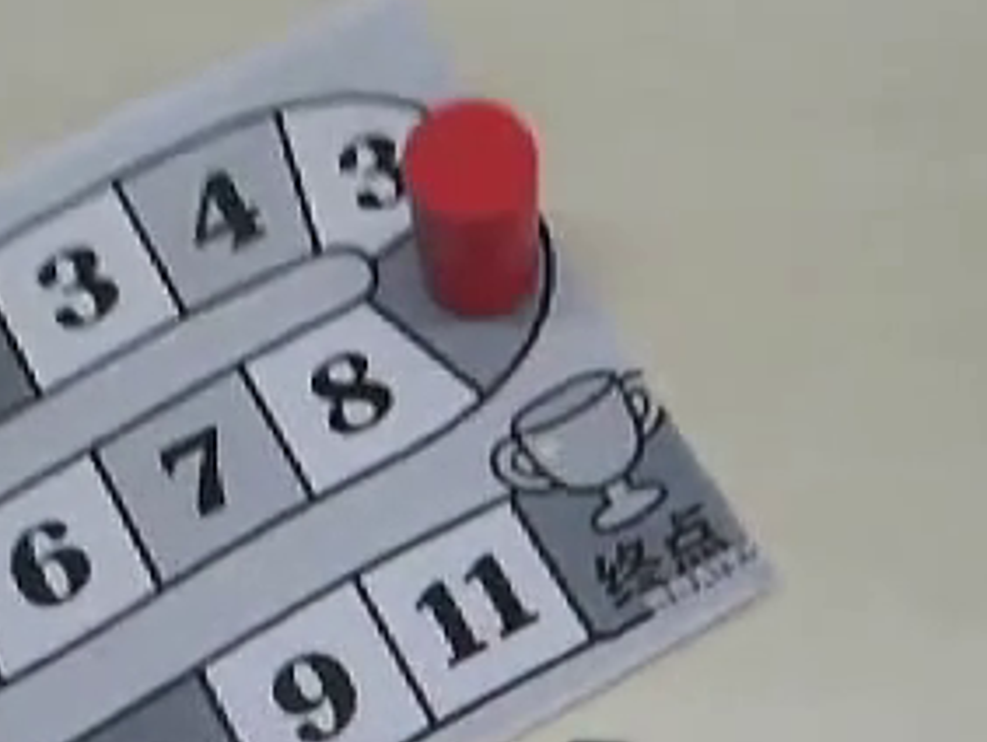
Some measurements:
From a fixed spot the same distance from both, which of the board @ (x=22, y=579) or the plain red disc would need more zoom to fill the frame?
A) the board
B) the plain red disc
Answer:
B
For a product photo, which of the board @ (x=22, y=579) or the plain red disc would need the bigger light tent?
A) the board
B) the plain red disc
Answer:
A
